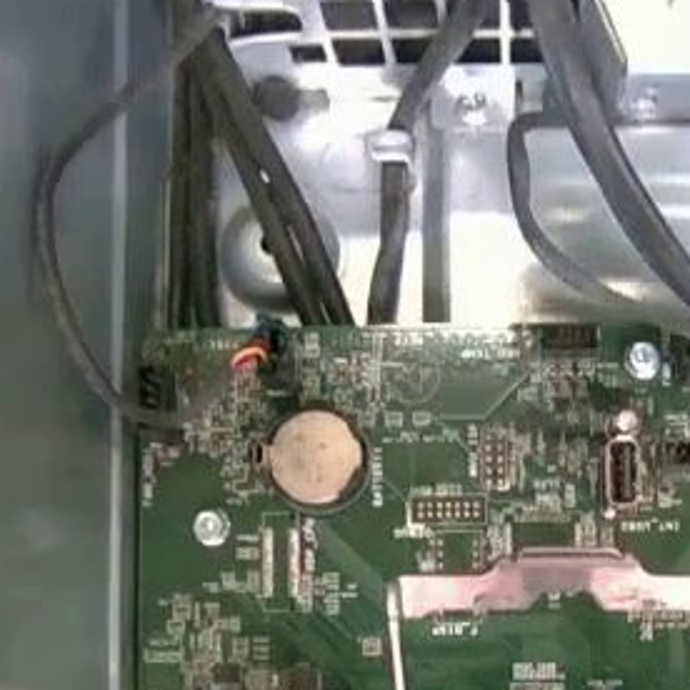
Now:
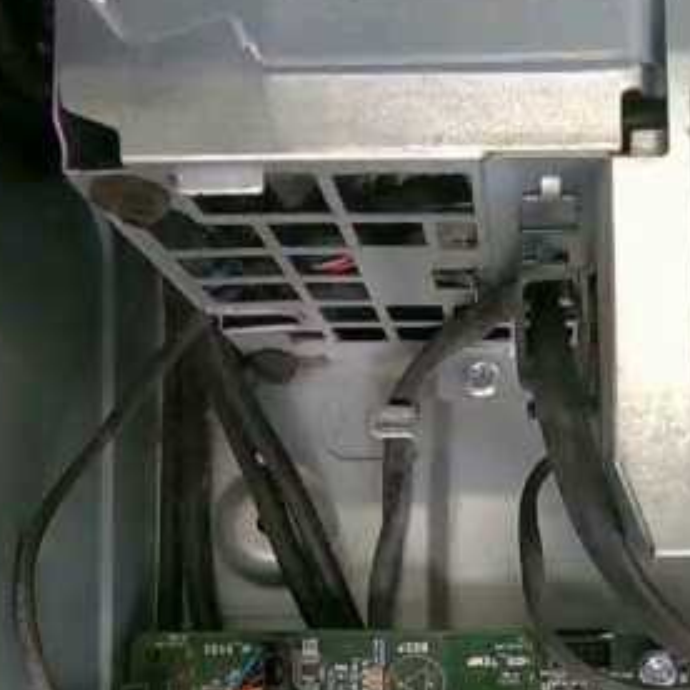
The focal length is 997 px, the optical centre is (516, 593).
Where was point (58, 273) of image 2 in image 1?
out of view
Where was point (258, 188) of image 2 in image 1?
out of view
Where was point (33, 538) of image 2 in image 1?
[52, 175]
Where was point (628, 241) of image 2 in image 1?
out of view
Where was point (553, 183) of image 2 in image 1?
out of view
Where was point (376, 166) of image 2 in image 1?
out of view
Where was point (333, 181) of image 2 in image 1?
out of view
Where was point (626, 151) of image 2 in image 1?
out of view
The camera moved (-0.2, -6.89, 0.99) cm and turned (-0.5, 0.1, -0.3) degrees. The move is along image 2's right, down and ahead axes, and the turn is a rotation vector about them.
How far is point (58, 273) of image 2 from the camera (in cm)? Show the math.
Same point in image 1: out of view, so can't triangulate
Depth ≈ 18.2 cm
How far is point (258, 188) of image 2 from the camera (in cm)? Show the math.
Same point in image 1: out of view, so can't triangulate
Depth ≈ 13.6 cm
